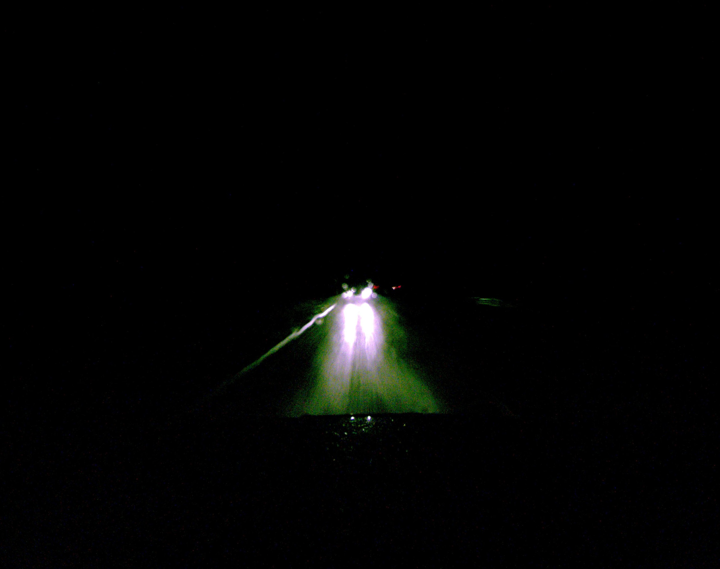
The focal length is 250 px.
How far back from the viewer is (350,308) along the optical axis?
17734mm

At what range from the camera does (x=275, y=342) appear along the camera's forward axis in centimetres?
678

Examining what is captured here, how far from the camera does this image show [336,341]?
775cm

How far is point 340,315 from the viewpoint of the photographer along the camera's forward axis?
1391cm

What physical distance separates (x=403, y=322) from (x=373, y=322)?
1330 millimetres

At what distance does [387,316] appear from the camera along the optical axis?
13134mm

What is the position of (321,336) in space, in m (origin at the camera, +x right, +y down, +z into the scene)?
(-1.32, 1.65, 8.43)

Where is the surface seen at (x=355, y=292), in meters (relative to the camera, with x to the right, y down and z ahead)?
(-0.55, 0.48, 24.33)

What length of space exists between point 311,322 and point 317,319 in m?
1.28

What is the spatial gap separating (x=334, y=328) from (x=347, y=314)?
422cm

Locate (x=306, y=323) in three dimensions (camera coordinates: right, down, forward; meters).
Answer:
(-2.24, 1.47, 10.31)

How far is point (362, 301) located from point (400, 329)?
1537 cm

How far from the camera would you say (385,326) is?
32.8 feet

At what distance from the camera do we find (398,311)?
15.3 meters

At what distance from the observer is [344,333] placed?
869cm

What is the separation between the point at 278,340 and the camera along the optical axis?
23.4ft
